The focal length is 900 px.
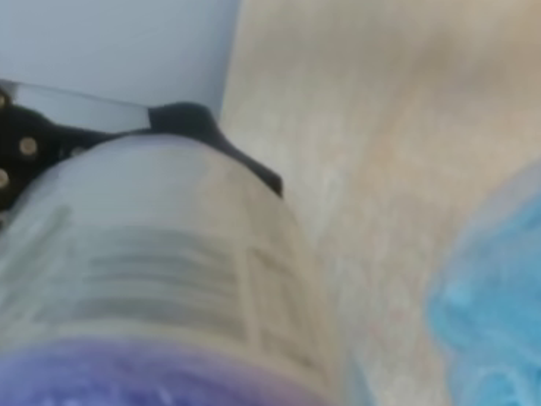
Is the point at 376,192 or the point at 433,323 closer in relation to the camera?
the point at 433,323

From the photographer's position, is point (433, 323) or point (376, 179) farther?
point (376, 179)

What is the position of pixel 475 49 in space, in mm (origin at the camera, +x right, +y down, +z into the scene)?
(70, -52, 312)

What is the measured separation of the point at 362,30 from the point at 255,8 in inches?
2.39

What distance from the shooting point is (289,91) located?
37.3 centimetres

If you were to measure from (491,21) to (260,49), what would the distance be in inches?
4.34

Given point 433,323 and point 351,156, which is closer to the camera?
point 433,323

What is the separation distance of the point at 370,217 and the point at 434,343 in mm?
129

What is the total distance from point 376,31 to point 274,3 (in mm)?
56

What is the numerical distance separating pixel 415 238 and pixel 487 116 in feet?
0.169

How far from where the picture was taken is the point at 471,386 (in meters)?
0.203

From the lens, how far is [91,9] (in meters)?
0.413

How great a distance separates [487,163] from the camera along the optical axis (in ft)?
1.013

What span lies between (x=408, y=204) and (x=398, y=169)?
0.046ft

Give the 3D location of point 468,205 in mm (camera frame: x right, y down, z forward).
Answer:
(69, 1, 314)

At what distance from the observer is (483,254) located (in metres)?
0.210

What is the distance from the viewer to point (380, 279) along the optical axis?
0.343 metres

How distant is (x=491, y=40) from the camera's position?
308 millimetres

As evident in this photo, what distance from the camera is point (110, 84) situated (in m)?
0.429

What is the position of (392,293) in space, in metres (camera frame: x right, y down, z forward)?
(0.046, 0.034, 0.339)

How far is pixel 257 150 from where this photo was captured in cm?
39.0
